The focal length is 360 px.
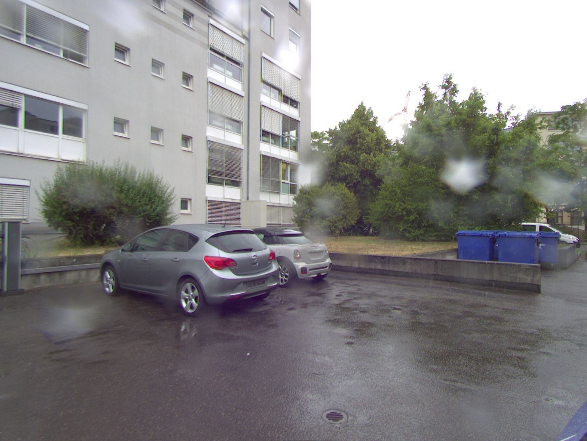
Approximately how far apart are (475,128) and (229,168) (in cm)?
1304

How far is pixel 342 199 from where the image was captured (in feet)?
69.7

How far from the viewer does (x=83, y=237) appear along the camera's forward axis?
36.6 ft

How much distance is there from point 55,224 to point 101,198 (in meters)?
1.36

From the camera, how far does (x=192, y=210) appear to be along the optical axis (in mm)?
18797

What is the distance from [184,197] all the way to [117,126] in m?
4.30

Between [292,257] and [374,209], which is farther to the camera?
[374,209]

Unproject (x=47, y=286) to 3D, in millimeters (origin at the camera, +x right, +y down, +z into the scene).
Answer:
(-5633, 1449, 8631)

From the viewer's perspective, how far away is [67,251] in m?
9.72

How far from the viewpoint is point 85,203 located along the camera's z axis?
10417 mm

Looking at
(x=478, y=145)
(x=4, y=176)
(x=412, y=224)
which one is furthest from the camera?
(x=412, y=224)

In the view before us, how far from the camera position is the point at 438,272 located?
886cm

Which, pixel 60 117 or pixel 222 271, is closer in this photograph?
pixel 222 271

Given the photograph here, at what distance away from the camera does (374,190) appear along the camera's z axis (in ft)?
113

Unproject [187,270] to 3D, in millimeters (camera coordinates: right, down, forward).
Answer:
(-1733, 793, 6091)

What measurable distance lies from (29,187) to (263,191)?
12.8 m

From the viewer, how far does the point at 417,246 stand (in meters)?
14.3

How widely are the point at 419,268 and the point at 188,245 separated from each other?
5775mm

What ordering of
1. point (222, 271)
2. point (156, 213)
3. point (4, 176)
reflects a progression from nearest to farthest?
point (222, 271) → point (156, 213) → point (4, 176)

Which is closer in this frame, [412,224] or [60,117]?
[60,117]

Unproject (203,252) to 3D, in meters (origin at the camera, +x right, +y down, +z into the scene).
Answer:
(-1.49, 0.50, 6.11)

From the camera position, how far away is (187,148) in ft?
61.7

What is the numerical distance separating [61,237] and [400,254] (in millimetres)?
11532
